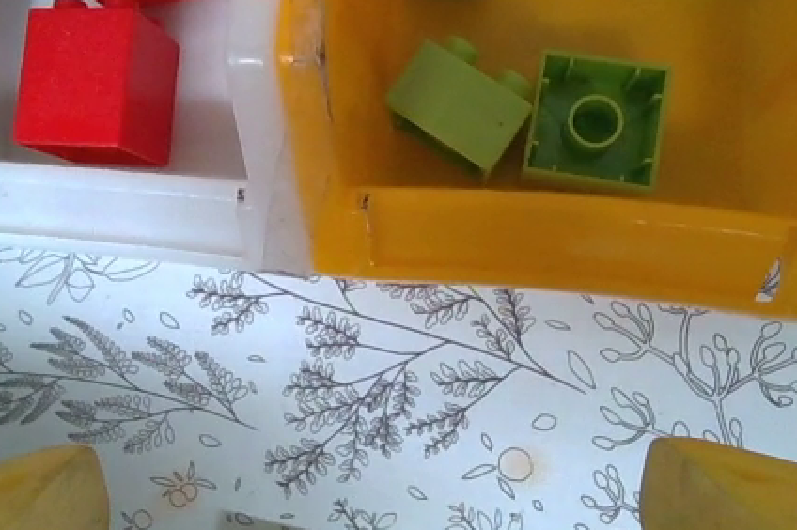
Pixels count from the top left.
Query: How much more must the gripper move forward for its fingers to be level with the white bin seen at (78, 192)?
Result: To be level with the white bin seen at (78, 192), the gripper must still advance 9.7 cm.
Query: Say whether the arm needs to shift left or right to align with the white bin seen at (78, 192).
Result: The white bin seen at (78, 192) lies to the gripper's left.
